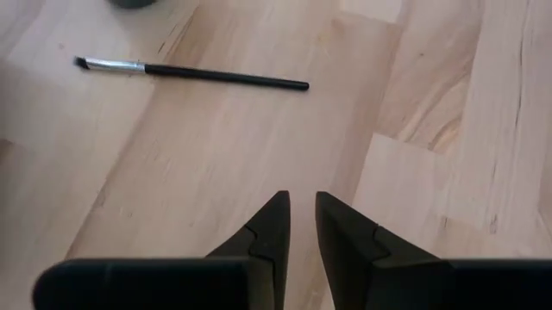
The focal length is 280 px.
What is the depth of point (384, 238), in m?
0.068
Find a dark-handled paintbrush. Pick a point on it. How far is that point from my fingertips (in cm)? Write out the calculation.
Where the fingertips would meet: at (304, 206), depth ~ 11.0 cm
Dark-handled paintbrush: at (129, 67), depth ~ 18.4 cm
Ahead = object depth - fingertip depth = 18.4 - 11.0 = 7.4 cm
Right of the fingertips ~ -10.8 cm
Down from the fingertips ~ -7.9 cm
Distance = sqrt(ahead**2 + right**2 + down**2) = sqrt(7.4**2 + (-10.8)**2 + (-7.9)**2) = 15.3 cm
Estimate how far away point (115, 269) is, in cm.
3.5
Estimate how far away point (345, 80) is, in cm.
17.8
